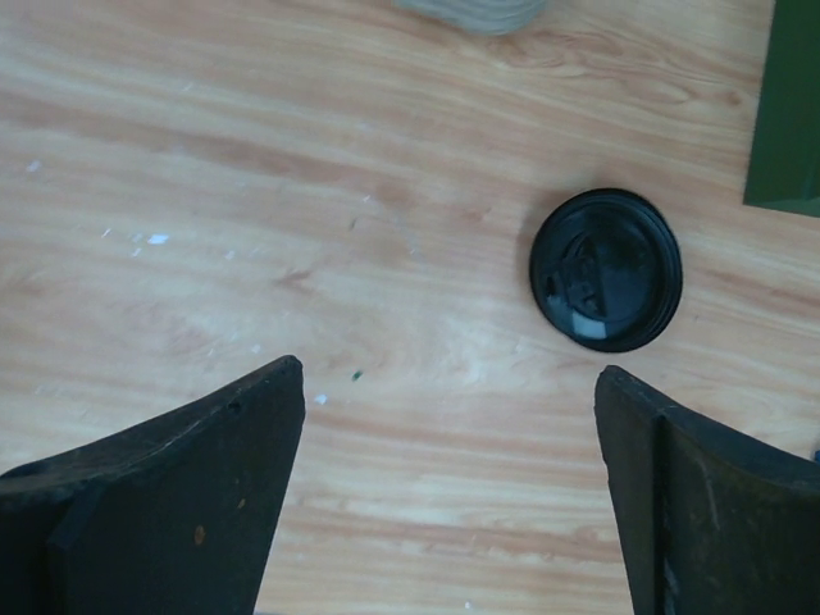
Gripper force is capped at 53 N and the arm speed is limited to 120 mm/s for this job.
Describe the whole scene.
Two dark gripper fingers reach in from the bottom corners over a light surface with a wood-grain look. A round black lid lies on the right side of the surface. A green object is partly visible at the top right, and part of a greyish object shows at the top edge.

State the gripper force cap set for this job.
53 N

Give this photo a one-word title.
Tabletop

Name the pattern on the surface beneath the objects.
Streaky wood grain

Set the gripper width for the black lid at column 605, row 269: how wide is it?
0.093 metres wide.

